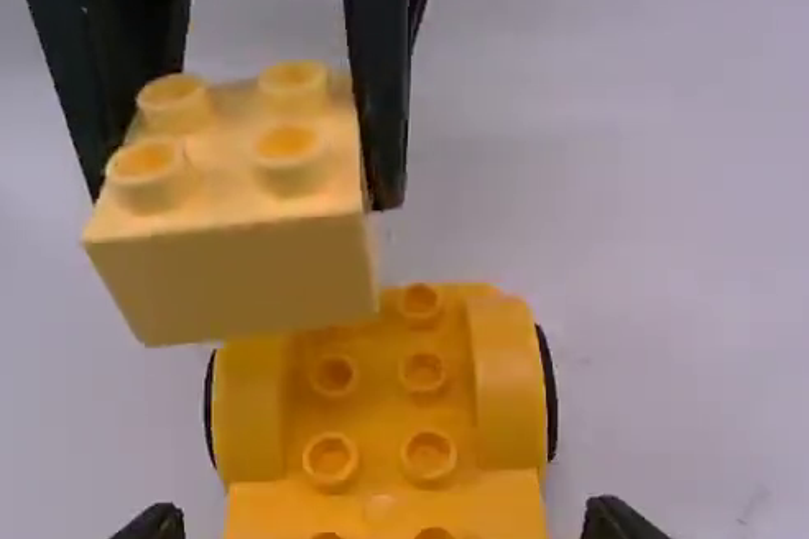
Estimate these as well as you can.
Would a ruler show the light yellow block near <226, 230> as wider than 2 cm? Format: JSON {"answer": true}
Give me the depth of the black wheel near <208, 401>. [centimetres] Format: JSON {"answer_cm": 11.2}
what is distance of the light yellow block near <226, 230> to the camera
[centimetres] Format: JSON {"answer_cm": 7.2}
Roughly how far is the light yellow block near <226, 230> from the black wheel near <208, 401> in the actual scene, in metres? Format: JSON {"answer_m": 0.048}
